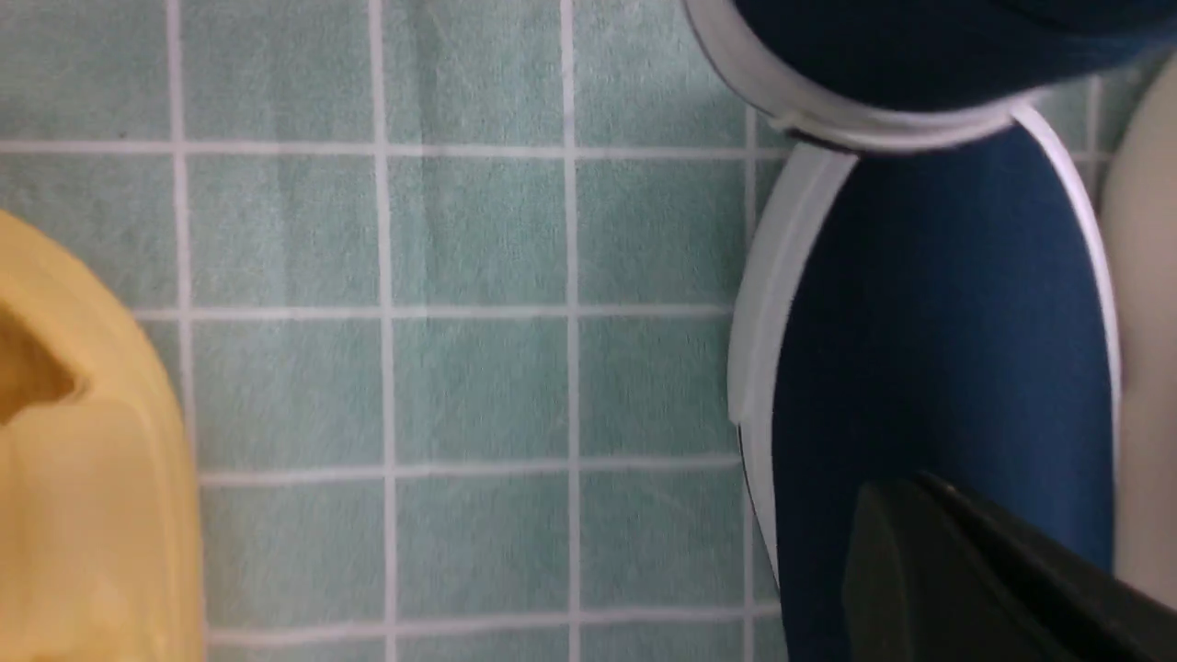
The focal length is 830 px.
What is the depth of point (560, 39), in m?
0.210
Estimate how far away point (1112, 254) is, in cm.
22.1
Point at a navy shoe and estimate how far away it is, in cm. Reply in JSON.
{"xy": [925, 359], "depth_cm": 18.4}
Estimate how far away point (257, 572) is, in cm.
21.3
